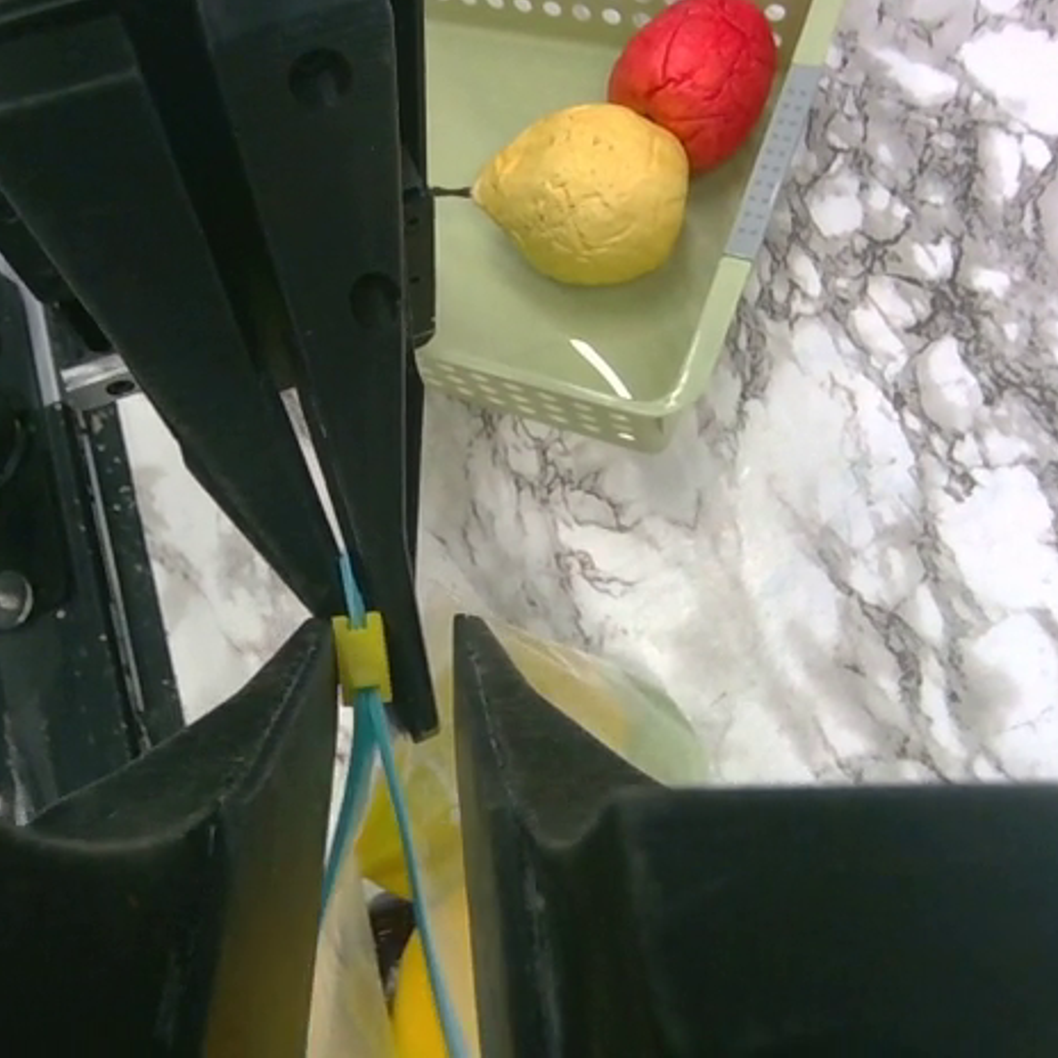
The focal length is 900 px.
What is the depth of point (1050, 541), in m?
0.342
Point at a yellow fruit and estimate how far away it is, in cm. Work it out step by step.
Location: (587, 190)
Opposite edges: (526, 257), (667, 131)
Size in pixels = sqrt((667 - 526)^2 + (257 - 131)^2) = 189 px
True size: about 7.4 cm
Distance = focal length * true size / size in pixels = 900 * 7.4 / 189 = 35.2 cm
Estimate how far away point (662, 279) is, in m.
0.401
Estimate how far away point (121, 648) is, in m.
0.446
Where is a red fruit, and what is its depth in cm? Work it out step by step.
Location: (696, 67)
Opposite edges: (660, 122), (756, 6)
Size in pixels = sqrt((756 - 660)^2 + (122 - 6)^2) = 151 px
True size: about 6.1 cm
Distance = focal length * true size / size in pixels = 900 * 6.1 / 151 = 36.4 cm
